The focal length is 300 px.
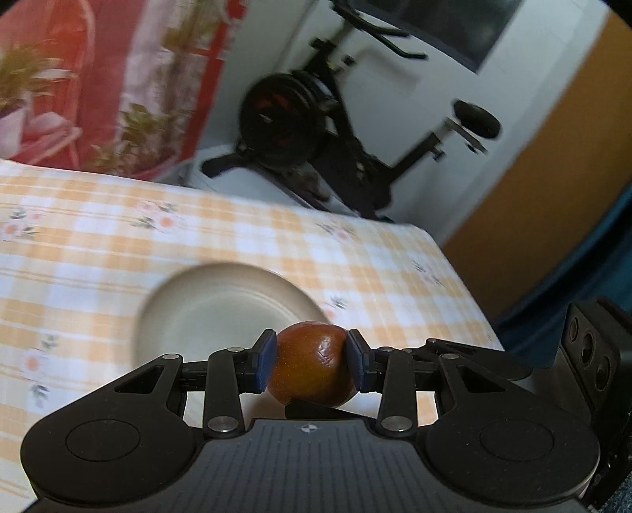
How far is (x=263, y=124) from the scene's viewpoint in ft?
4.130

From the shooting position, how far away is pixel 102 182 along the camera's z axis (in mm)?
326

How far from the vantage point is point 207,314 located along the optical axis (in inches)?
10.59

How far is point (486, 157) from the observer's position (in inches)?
43.52

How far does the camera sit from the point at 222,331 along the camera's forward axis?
266 mm

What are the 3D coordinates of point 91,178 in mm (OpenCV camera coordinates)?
(-310, -128, 323)

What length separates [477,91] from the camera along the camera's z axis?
98.0 cm

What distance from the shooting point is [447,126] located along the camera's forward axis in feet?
2.997

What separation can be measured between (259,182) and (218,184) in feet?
0.736

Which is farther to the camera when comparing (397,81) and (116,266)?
(397,81)

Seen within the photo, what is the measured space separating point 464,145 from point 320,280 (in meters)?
1.174

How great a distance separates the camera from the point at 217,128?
1.346m

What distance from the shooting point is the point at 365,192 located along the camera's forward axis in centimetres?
120.9

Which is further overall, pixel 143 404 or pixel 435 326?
pixel 435 326

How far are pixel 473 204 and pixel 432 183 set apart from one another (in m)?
0.223

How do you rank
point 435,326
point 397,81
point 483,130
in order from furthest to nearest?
1. point 397,81
2. point 483,130
3. point 435,326

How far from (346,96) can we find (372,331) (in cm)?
132.3

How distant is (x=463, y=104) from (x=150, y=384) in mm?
1103

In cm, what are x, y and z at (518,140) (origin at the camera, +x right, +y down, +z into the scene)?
(94.1, -57.3, 98.7)

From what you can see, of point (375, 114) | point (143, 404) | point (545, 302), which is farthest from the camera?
point (375, 114)

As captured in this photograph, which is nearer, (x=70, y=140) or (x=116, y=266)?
(x=116, y=266)

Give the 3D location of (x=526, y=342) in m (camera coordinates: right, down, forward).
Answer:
(0.647, 0.222, 0.684)

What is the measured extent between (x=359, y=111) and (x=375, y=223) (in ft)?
3.327
